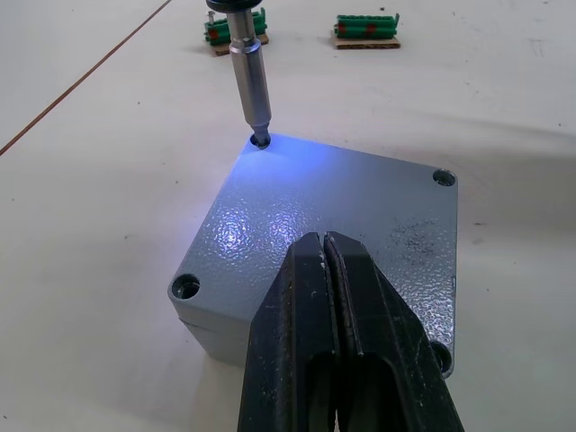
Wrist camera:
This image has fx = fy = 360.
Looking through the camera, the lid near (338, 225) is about eleven centimetres away.
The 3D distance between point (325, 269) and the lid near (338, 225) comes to three centimetres.
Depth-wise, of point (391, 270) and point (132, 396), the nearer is point (391, 270).
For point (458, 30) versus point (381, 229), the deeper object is point (458, 30).
